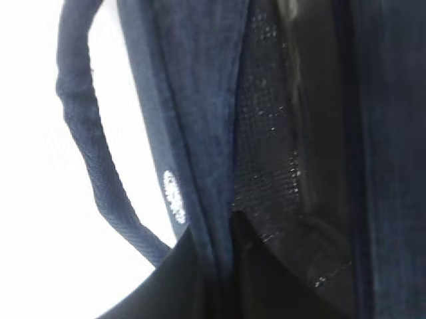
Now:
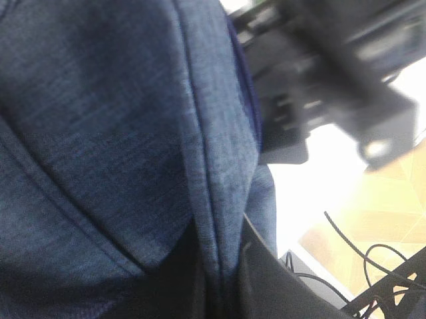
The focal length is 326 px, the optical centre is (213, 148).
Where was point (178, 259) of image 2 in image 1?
on the gripper
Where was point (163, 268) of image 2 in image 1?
on the gripper
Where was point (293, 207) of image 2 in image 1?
out of view
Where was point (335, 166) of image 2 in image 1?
out of view
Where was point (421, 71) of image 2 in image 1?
out of view
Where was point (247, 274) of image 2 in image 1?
on the gripper
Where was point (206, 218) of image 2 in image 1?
moved
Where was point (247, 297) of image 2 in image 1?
on the gripper
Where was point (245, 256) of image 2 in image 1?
on the gripper
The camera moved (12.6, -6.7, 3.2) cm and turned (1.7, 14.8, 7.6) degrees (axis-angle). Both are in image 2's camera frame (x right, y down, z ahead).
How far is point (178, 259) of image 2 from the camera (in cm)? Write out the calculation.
In image 1: it moves with the camera, so can't triangulate
Estimated depth ≈ 8.4 cm
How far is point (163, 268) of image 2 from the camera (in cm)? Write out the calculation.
In image 1: it moves with the camera, so can't triangulate
Estimated depth ≈ 8.0 cm
